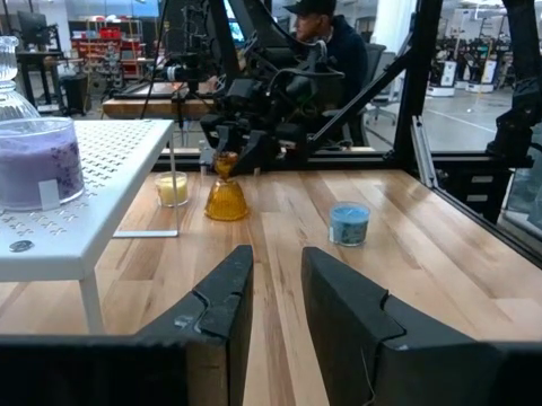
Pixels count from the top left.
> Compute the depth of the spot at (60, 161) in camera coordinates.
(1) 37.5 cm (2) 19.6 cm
(2) 19.6 cm
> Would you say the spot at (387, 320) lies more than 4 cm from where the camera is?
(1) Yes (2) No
(1) Yes
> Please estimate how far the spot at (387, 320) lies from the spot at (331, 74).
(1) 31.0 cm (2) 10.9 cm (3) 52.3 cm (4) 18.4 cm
(3) 52.3 cm
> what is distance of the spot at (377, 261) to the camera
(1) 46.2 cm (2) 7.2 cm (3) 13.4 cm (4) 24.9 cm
(1) 46.2 cm
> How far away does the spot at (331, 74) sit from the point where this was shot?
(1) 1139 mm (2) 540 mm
(2) 540 mm
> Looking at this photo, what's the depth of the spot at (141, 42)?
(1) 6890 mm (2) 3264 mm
(2) 3264 mm
